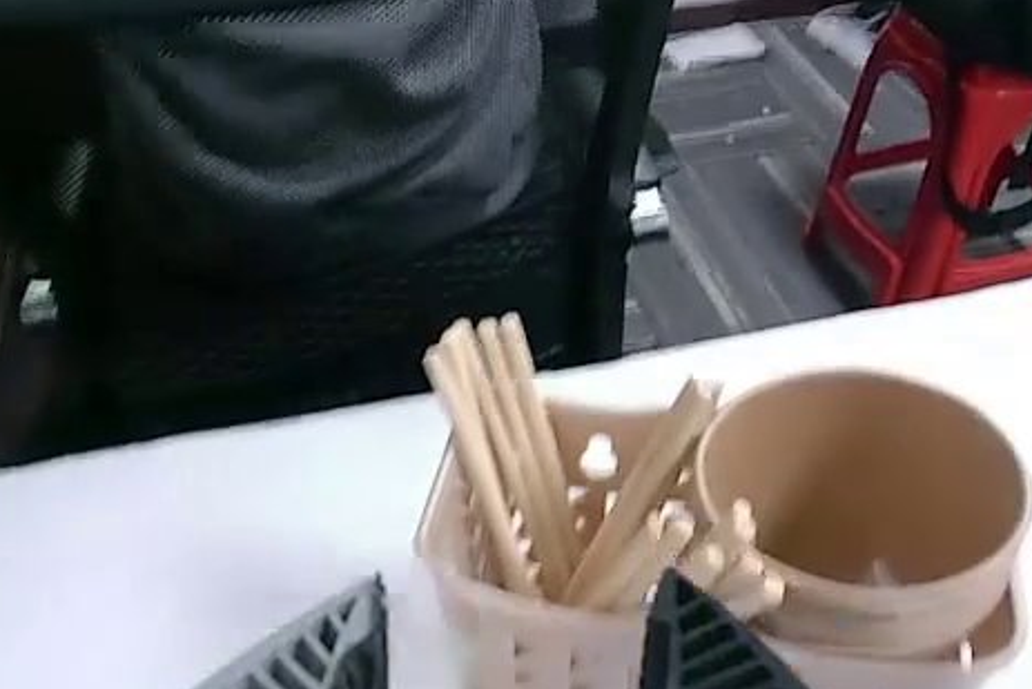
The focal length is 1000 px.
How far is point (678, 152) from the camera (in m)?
2.044
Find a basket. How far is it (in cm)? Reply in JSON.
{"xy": [549, 672], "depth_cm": 26.7}
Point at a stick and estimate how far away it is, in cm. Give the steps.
Position in the image: (678, 427)
Edges: (587, 590), (704, 385)
Apparent span = √((704 − 587)² + (590 − 385)²) = 236 px
Real span ≈ 6.4 cm
Distance = focal length × real span / apparent span = 1000 × 6.4 / 236 = 27.1 cm
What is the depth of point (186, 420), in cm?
80.0
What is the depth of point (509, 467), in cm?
29.8
